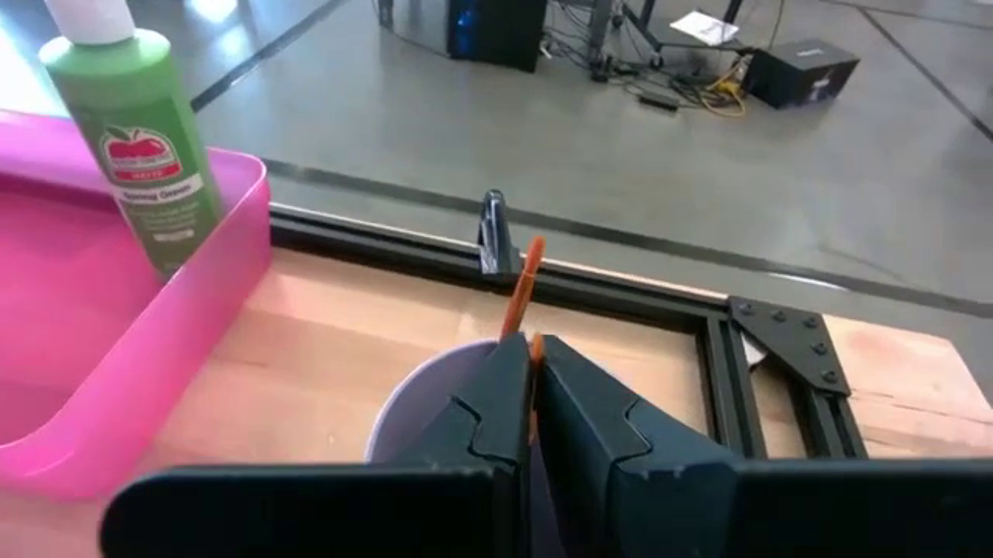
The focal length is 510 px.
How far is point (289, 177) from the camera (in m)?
1.751
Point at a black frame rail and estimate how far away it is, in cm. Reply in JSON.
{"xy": [787, 330], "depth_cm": 30.6}
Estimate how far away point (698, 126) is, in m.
2.333
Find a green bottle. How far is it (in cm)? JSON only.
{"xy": [109, 62], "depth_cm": 21.2}
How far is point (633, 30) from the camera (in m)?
2.887
